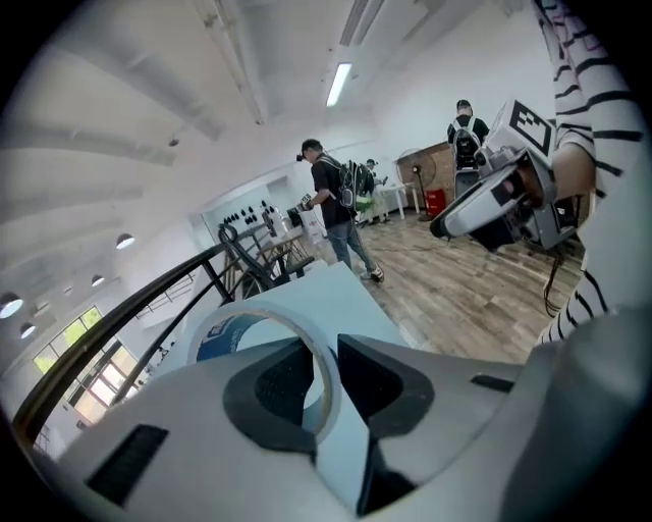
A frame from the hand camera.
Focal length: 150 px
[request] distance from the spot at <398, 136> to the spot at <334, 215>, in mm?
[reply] About 3441 mm
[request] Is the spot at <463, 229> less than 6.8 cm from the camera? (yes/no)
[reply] No
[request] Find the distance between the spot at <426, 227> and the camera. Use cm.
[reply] About 254.4 cm
